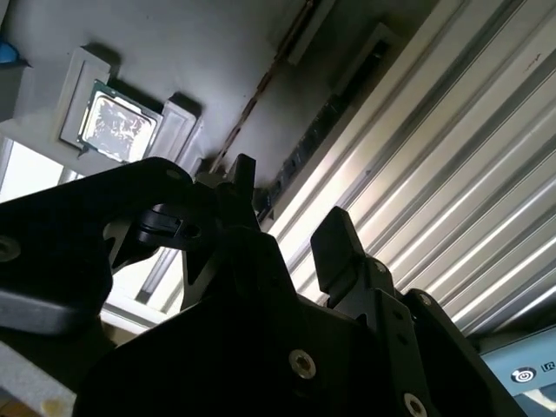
depth at the ribbed metal table at pixel (452, 164): 20.9 cm
closer to camera (the spot at (417, 307) vs the spot at (46, 101)): The spot at (417, 307)
camera range to the spot at (455, 333): 9.7 cm
range the ribbed metal table at pixel (452, 164) to the spot at (455, 333): 14.0 cm
depth order the spot at (172, 41) vs the spot at (456, 173) - farther: The spot at (456, 173)
camera depth of the spot at (67, 150): 19.0 cm
